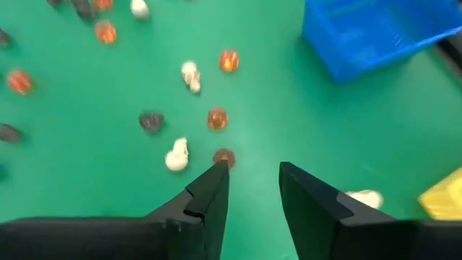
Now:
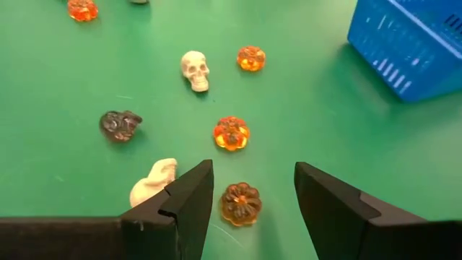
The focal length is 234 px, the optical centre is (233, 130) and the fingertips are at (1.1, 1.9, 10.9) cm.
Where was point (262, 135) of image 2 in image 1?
[239, 120]
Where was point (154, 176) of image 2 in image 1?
[176, 150]
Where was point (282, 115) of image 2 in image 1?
[251, 104]
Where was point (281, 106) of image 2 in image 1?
[250, 97]
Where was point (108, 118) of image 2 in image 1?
[144, 117]
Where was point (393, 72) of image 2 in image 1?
[330, 63]
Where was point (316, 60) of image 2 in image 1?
[277, 54]
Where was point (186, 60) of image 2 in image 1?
[184, 70]
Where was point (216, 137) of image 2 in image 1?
[208, 122]
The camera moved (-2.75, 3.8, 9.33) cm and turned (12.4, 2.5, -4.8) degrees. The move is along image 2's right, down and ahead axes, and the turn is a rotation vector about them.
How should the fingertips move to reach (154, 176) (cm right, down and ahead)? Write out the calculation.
Match in image 1: (176, 150)
Lens distortion: small
Corrected for the turn = (176, 150) rotated by (-12.4, -2.5, 4.8) degrees = (159, 198)
Parallax in y = 198 - 176 = 22 px
Pixels from centre = 198 - 130 = 68 px
Depth = (focal length * move down - pixels from centre * move ahead) / parallax = (234 * 3.8 - 68 * 9.33) / 22 = (889.2 - 634.44) / 22 = 254.76 / 22 = 11.6 cm
Right of the camera = (x - centre x) * depth / focal length = (154 - 233) * 11.6 / 234 = -3.9 cm
Down from the camera = (y - centre y) * depth / focal length = (176 - 130) * 11.6 / 234 = 2.3 cm
Offset = (right, down, depth) - fingertips = (-3.9, 2.3, 11.6) - (1.1, 1.9, 10.9) = (-5.0, 0.4, 0.7) cm
Would closing now pinch that exact spot? no
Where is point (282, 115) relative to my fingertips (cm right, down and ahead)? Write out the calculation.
Match in image 1: (251, 104)
Lens distortion: small
Corrected for the turn = (251, 104) rotated by (-12.4, -2.5, 4.8) degrees = (241, 156)
Parallax in x = 241 - 282 = -41 px
Pixels from centre = 241 - 233 = 8 px
Depth = (focal length * move right - pixels from centre * move ahead) / parallax = (234 * (-2.75) - 8 * 9.33) / (-41) = (-643.5 - 74.64) / (-41) = -718.14 / (-41) = 17.5 cm
Right of the camera = (x - centre x) * depth / focal length = (282 - 233) * 17.5 / 234 = 3.7 cm
Down from the camera = (y - centre y) * depth / focal length = (115 - 130) * 17.5 / 234 = -1.1 cm
Offset = (right, down, depth) - fingertips = (3.7, -1.1, 17.5) - (1.1, 1.9, 10.9) = (2.6, -3.0, 6.6) cm
Would closing now pinch that exact spot? no
